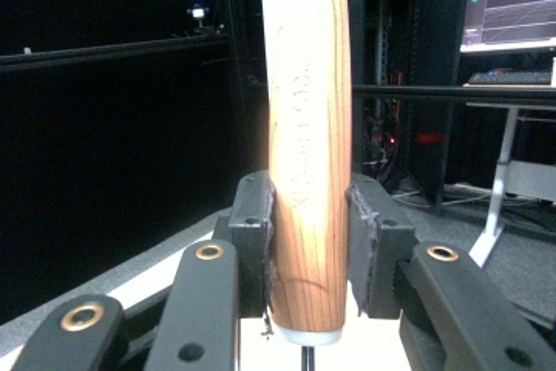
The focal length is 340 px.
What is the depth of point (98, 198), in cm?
121.0
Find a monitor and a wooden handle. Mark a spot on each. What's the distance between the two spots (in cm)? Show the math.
Monitor: pixel (533, 23), depth ≈ 121.4 cm
Wooden handle: pixel (309, 116), depth ≈ 8.9 cm
Offset in the image plane ≈ 109.8 cm
Depth offset = 121.4 - 8.9 = 112.5 cm
Total distance = √(offset in the image plane² + depth offset²) = √(109.8² + 112.5²) = 157.2 cm
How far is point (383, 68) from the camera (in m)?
1.822
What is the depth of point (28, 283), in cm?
111.1
